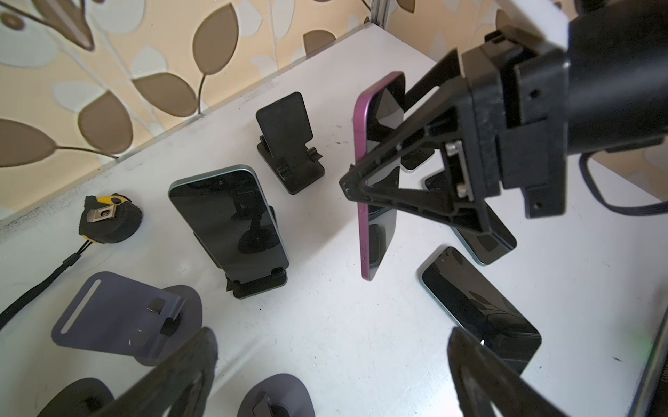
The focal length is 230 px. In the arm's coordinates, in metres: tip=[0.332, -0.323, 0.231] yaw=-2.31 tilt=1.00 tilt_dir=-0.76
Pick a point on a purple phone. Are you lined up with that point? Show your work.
Purple phone: at (379, 106)
Spot straight below the gripper: (326, 351)
Error right in the picture ≈ 0.028 m
Error up in the picture ≈ 0.109 m
Picture right, in the arm's axes = (cos(yaw), sin(yaw)) = (cos(-2.31), sin(-2.31)) = (-0.674, -0.739)
Picture up, in the arm's axes = (-sin(yaw), cos(yaw)) = (0.739, -0.674)
Move = error right × picture right + error up × picture up = 0.028 × (-0.674, -0.739) + 0.109 × (0.739, -0.674) = (0.062, -0.094) m
Target = tip + move = (0.332, -0.323) + (0.062, -0.094) = (0.394, -0.417) m
Length of the move = √(0.062² + (-0.094)²) = 0.113 m
Lined up (within 0.02 m)? 0.113 ≥ 0.02, so no
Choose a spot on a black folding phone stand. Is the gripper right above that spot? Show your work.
Black folding phone stand: at (284, 123)
Spot straight below the gripper: (326, 351)
Error right in the picture ≈ -0.059 m
Error up in the picture ≈ 0.250 m
Picture right, in the arm's axes = (cos(yaw), sin(yaw)) = (cos(-2.31), sin(-2.31)) = (-0.674, -0.739)
Picture up, in the arm's axes = (-sin(yaw), cos(yaw)) = (0.739, -0.674)
Move = error right × picture right + error up × picture up = -0.059 × (-0.674, -0.739) + 0.250 × (0.739, -0.674) = (0.225, -0.125) m
Target = tip + move = (0.332, -0.323) + (0.225, -0.125) = (0.557, -0.448) m
Length of the move = √(0.225² + (-0.125)²) = 0.257 m
Lined up (within 0.02 m)? 0.257 ≥ 0.02, so no
